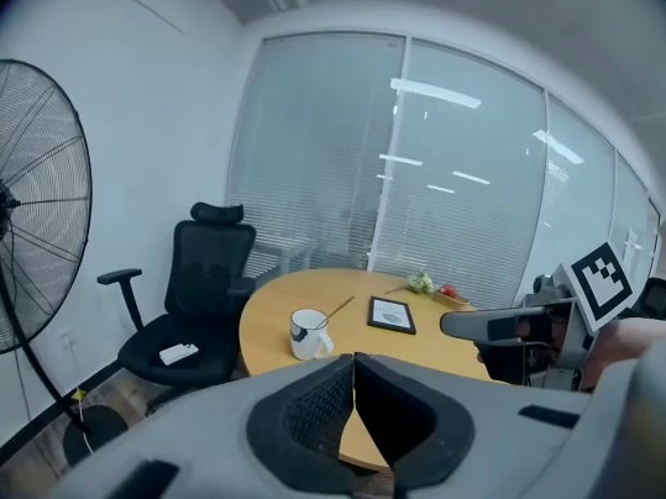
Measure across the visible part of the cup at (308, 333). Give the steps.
Actual size ≈ 7.8 cm
Edge pixels: (289, 338), (327, 330)
Size in the image = sqrt((327 - 289)^2 + (338 - 330)^2) = 39 px
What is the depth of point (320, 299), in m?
0.648
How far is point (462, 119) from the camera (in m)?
0.841
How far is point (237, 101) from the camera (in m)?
0.942
